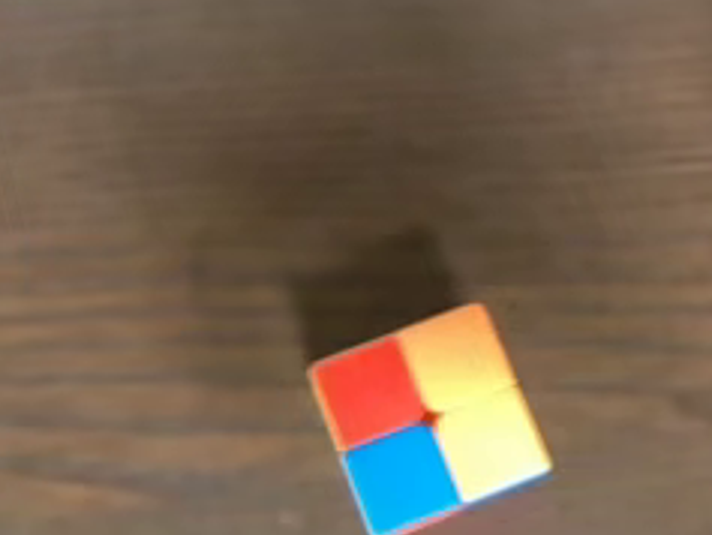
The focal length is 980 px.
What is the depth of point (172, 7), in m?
0.330
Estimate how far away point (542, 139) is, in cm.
32.4
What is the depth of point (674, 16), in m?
0.333
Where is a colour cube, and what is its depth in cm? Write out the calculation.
Location: (422, 404)
Endpoints: (341, 456), (517, 385)
Span in the image = √((517 - 341)² + (456 - 385)²) = 190 px
Real span ≈ 5.0 cm
Distance from the camera = focal length × real span / span in the image = 980 × 5.0 / 190 = 25.8 cm
